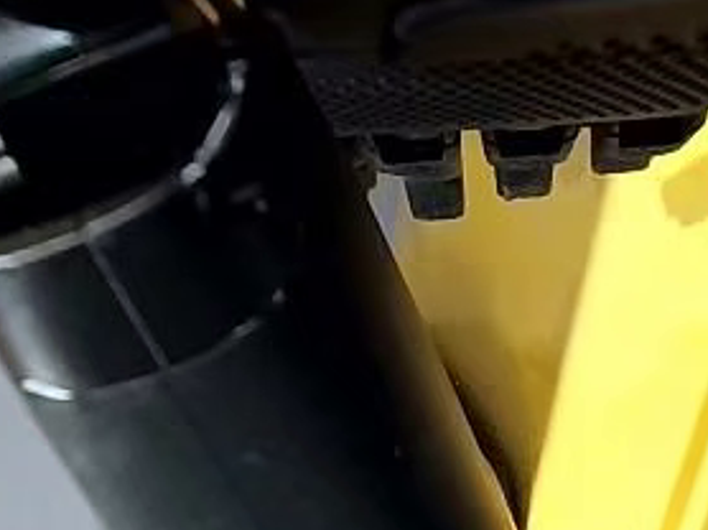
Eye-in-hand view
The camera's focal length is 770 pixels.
Question: what is distance of pixel (436, 521) to the camera
(in millimetres)
Answer: approximately 72mm

Question: Could you estimate how far pixel (378, 485) is from the camera? (in millimetres)
Answer: approximately 68mm

Question: What distance is pixel (436, 510) from the camera at? (in millimetres)
Answer: approximately 72mm

Question: Say how far pixel (345, 26) is from pixel (436, 521). (in millimetres)
Answer: approximately 44mm

Question: Range to pixel (345, 26)? (in millimetres)
Answer: approximately 67mm

Question: Pixel (304, 459) is how far from the camera? (in millimetres)
Answer: approximately 66mm

Question: How far is pixel (370, 329) located from pixel (378, 52)? (in millimetres)
Answer: approximately 24mm

Question: Depth to pixel (378, 52), please. (in millimetres)
Answer: approximately 71mm

